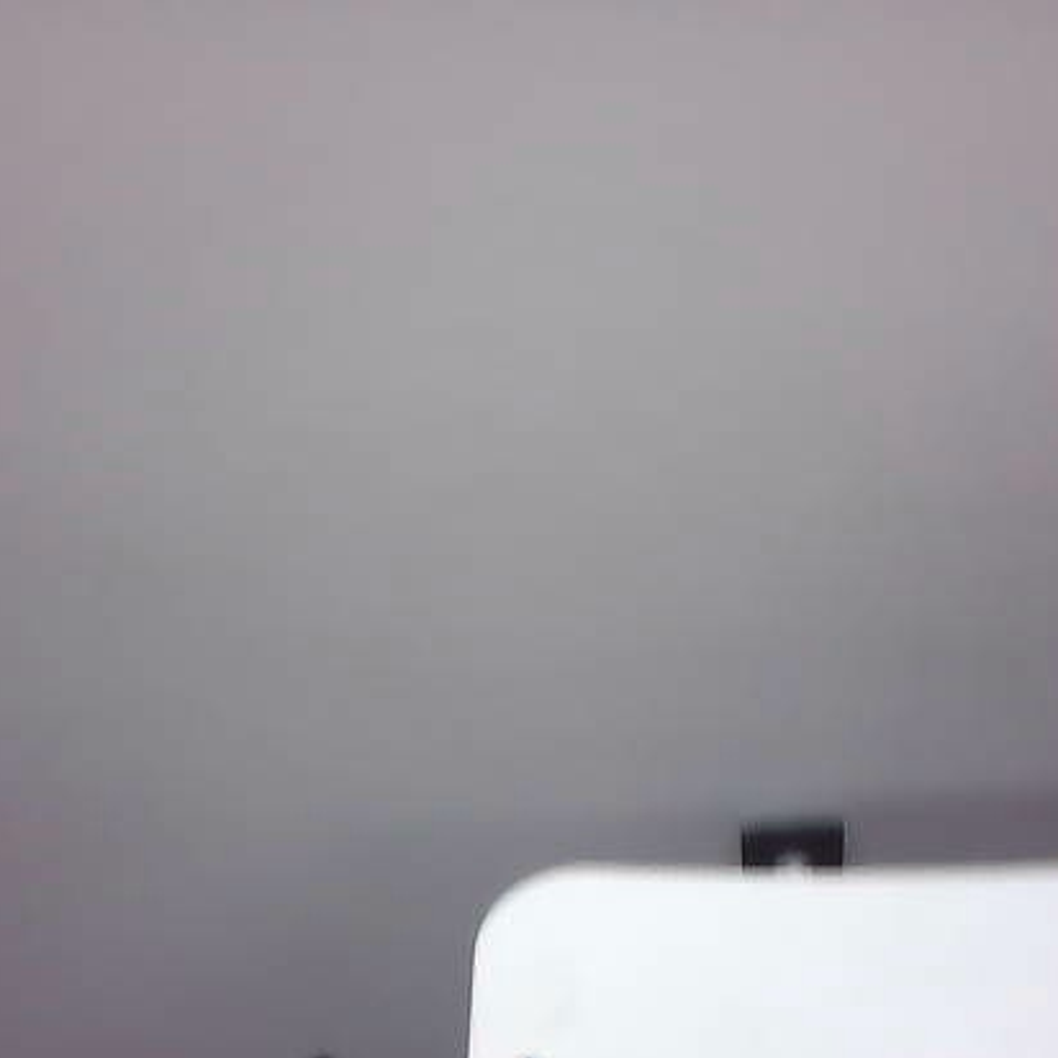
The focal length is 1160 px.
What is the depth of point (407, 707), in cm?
92.9
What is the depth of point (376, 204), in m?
0.726
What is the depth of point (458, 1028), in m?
1.152
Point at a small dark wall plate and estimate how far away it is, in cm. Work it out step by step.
Position in the image: (794, 843)
Edge pixels: (740, 844), (846, 844)
Size in pixels = 846 − 740 = 106 px
True size ≈ 8.9 cm
Depth = focal length × true size / size in pixels = 1160 × 8.9 / 106 = 97.4 cm
